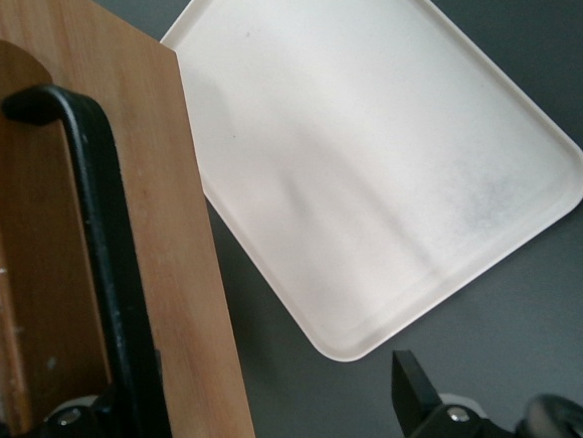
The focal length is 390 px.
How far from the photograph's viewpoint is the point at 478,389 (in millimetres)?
319

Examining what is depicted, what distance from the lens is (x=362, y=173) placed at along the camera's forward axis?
35.1cm

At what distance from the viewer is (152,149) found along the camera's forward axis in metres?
0.20

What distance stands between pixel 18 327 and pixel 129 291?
0.120 feet

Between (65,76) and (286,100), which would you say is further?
(286,100)

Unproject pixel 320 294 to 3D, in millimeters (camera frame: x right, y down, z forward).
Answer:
(27, 72, 369)

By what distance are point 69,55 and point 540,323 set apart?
13.99 inches

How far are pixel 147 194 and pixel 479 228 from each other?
0.848 ft

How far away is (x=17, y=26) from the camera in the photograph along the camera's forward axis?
0.15 meters

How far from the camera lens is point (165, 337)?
0.557 ft

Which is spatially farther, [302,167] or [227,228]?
[227,228]

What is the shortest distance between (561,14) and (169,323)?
13.65 inches

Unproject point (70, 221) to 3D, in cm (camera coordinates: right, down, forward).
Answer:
(-8.3, 0.1, 14.5)

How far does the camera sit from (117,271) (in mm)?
119

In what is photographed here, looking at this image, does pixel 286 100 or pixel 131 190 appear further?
pixel 286 100

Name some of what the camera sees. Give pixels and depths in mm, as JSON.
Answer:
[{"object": "handle", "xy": [102, 233], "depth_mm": 118}]

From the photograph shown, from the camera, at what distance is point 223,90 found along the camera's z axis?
40.4 centimetres

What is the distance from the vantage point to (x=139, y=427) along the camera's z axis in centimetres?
11.5
